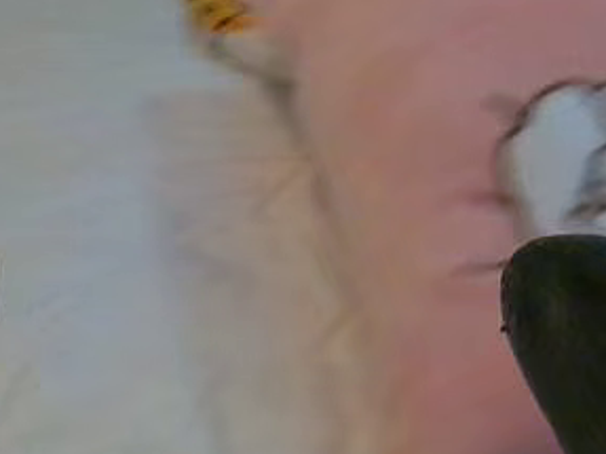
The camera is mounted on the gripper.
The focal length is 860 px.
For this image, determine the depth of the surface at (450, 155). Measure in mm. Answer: around 293mm
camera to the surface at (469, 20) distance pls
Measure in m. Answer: around 0.335m
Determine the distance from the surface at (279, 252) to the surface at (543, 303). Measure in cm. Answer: around 33.2cm
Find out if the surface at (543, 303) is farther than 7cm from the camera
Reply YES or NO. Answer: YES
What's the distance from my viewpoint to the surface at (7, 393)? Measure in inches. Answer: around 13.6in
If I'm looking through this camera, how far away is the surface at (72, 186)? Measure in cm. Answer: around 48.6cm
